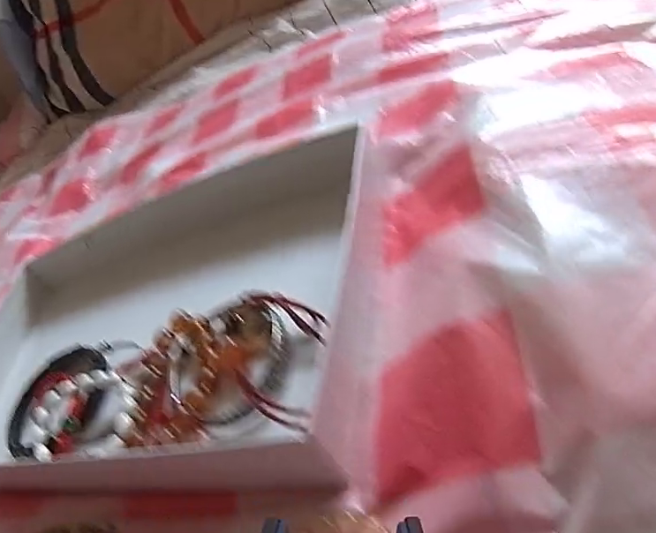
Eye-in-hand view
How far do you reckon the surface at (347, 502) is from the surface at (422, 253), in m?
It comes to 0.107 meters.
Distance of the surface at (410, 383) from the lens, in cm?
Approximately 18.1 centimeters.
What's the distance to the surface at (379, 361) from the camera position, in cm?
Approximately 20.1 centimeters.
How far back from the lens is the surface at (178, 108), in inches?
That's 27.2 inches.
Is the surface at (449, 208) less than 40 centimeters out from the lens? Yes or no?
Yes.
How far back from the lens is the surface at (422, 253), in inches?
About 8.9 inches.
